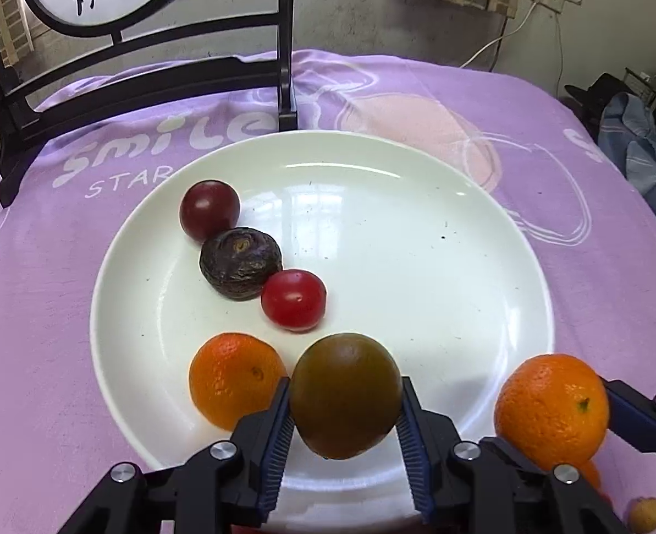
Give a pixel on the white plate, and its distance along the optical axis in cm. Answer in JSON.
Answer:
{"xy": [458, 294], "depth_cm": 19.6}

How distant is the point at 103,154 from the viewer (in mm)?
277

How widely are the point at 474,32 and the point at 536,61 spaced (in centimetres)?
26.0

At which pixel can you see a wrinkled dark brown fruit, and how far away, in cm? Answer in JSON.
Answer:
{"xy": [240, 262], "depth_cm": 17.3}

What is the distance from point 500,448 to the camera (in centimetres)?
7.6

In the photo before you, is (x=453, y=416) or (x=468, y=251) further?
(x=468, y=251)

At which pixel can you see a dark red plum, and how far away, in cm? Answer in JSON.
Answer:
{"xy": [210, 210], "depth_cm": 18.8}

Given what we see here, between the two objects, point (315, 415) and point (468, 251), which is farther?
point (468, 251)

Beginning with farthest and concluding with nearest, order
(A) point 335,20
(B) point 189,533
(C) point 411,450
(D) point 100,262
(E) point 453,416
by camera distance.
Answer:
(A) point 335,20, (D) point 100,262, (E) point 453,416, (C) point 411,450, (B) point 189,533

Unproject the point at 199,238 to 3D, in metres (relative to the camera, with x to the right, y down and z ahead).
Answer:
(-0.078, -0.018, 0.196)

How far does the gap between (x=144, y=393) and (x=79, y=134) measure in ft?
1.185

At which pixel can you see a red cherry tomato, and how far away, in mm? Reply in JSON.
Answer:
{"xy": [293, 300], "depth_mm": 160}

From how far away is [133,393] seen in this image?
130 millimetres

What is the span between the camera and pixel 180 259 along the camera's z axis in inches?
7.85

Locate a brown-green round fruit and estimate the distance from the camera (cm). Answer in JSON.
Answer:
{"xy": [345, 395], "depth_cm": 9.1}

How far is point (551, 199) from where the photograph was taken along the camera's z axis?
262 millimetres

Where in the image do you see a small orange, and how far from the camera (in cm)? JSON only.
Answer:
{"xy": [233, 379], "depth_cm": 12.7}

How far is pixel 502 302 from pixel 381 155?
5.41 inches

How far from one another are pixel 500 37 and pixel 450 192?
95.0cm

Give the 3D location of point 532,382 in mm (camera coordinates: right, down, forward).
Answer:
(65, 35, 88)

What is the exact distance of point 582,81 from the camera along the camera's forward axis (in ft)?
2.796

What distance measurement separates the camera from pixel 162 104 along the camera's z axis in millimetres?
332

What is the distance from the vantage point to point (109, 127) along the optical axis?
305 millimetres
